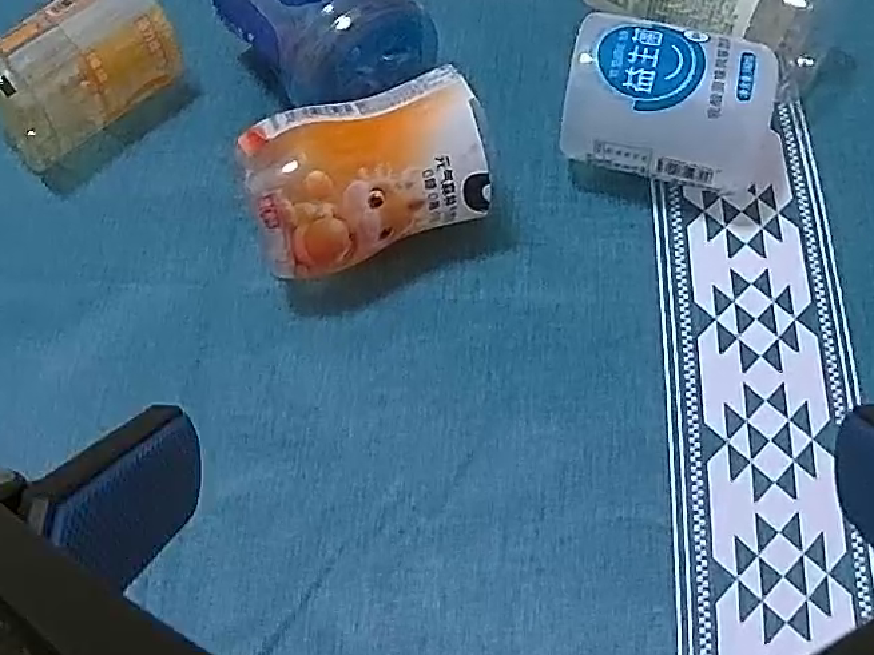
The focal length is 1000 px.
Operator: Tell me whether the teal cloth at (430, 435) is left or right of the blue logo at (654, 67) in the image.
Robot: left
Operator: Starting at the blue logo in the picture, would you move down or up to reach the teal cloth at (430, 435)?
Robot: down
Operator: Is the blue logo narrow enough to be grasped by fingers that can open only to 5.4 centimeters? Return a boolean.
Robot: true
